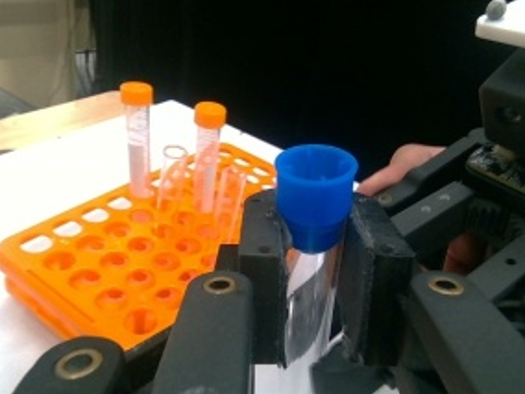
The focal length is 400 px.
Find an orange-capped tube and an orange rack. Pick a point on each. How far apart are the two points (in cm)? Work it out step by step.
Orange-capped tube: pixel (209, 111), depth: about 27.0 cm
Orange rack: pixel (98, 267), depth: about 24.6 cm
Difference in the image plane: about 12.0 cm
Depth difference = 27.0 - 24.6 = 2.4 cm
Straight-line distance = sqrt(difference in the image plane^2 + depth difference^2) = sqrt(12.0^2 + 2.4^2) = 12.2 cm
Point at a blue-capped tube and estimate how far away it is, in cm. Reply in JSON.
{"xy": [317, 167], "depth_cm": 9.6}
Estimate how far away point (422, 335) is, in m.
0.066
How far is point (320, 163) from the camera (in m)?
0.096
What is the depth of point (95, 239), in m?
0.266
